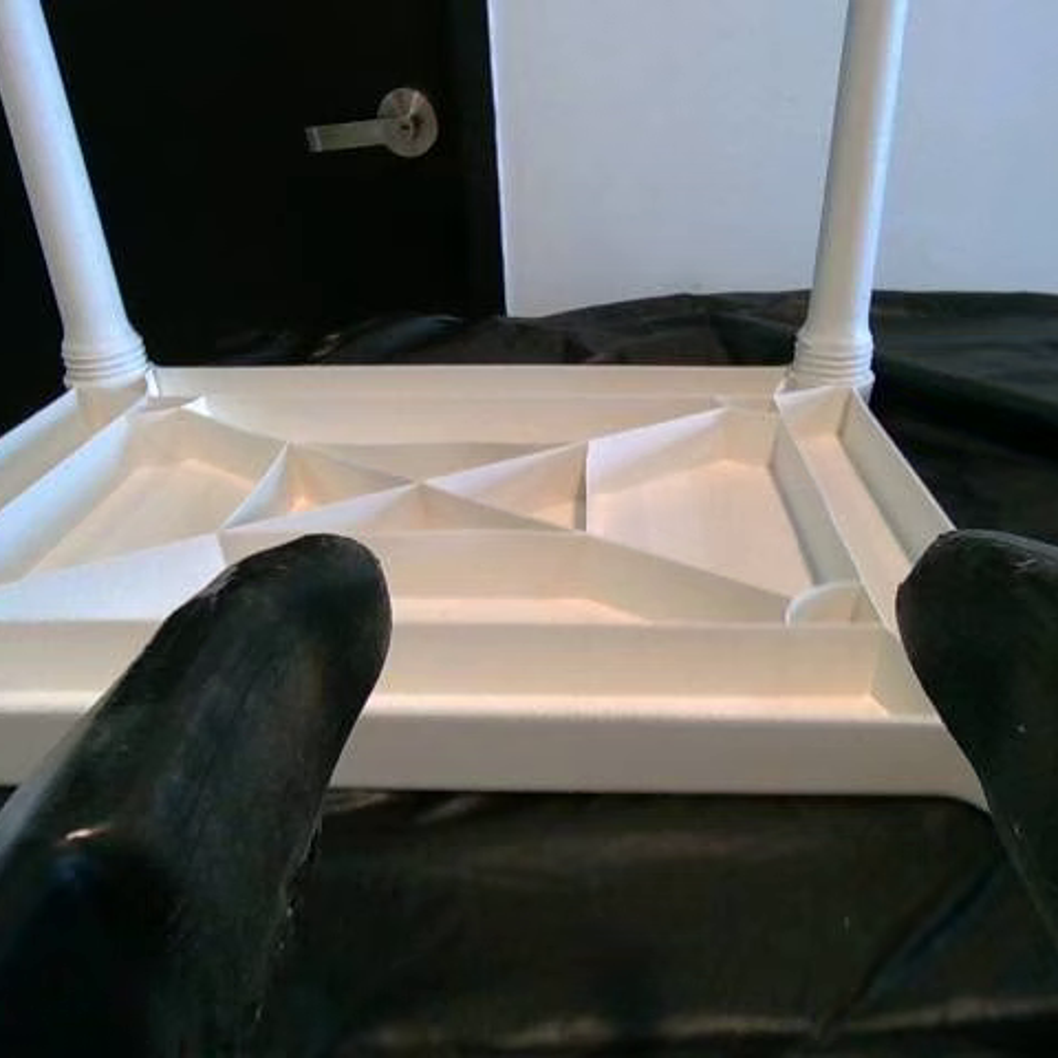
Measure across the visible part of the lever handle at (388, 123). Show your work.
Real span ≈ 9.5 cm
Edge pixels: (325, 123), (437, 123)
Span in pixels = 437 − 325 = 112 px
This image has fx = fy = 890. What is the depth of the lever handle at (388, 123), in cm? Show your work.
Distance = focal length × real span / span in pixels = 890 × 9.5 / 112 = 75.5 cm
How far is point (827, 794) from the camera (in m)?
0.287
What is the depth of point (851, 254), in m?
0.505
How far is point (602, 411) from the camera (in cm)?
50.9
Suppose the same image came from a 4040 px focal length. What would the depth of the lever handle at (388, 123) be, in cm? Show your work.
Distance = focal length × real span / span in pixels = 4040 × 9.5 / 112 = 342.7 cm
